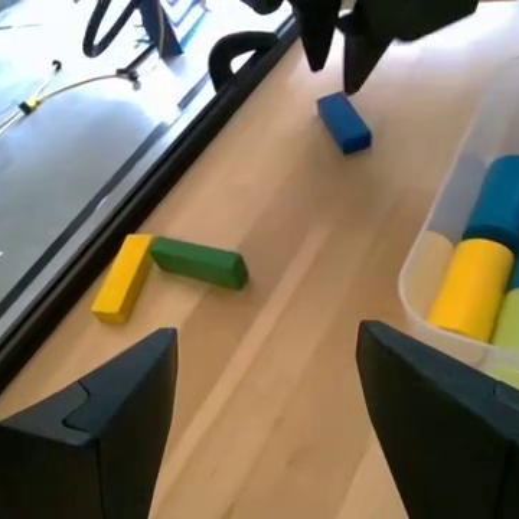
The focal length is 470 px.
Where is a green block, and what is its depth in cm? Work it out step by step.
Pixel: (198, 263)
Endpoints: (194, 279), (203, 245)
Apparent size = √((203 − 194)² + (279 − 245)²) = 35 px
True size ≈ 2.6 cm
Depth = focal length × true size / apparent size = 470 × 2.6 / 35 = 34.9 cm
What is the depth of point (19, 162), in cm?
254.5
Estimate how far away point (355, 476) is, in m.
0.231
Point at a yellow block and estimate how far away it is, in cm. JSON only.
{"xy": [121, 277], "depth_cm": 35.6}
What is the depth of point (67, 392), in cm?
6.8
